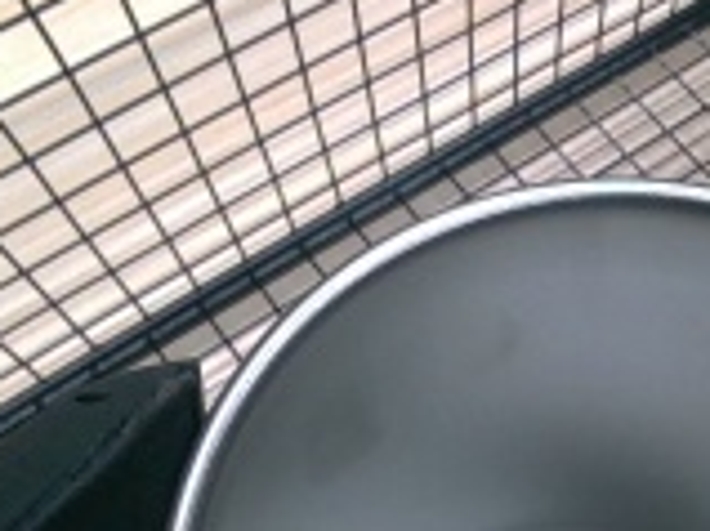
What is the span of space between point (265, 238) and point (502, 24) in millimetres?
87

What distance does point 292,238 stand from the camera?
0.234m

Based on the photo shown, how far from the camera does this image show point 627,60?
0.807ft

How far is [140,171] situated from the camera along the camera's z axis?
0.257 meters

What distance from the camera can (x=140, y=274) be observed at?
0.792 feet

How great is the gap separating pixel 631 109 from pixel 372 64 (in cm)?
6.8

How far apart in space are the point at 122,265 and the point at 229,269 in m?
0.023

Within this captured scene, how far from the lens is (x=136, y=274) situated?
0.242m

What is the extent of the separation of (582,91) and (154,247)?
110 mm

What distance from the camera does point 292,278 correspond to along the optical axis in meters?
0.231

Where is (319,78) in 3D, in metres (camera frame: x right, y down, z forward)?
(-0.008, -0.048, 0.264)

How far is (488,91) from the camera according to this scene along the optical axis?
0.252m

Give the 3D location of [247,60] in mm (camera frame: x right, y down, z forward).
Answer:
(-26, -53, 270)

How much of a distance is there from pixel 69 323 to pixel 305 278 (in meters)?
0.051

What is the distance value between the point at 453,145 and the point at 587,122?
3.5 centimetres

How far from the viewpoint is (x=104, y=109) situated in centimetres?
27.1

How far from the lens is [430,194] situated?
238 millimetres

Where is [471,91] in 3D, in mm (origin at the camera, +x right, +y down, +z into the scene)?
(29, -43, 243)
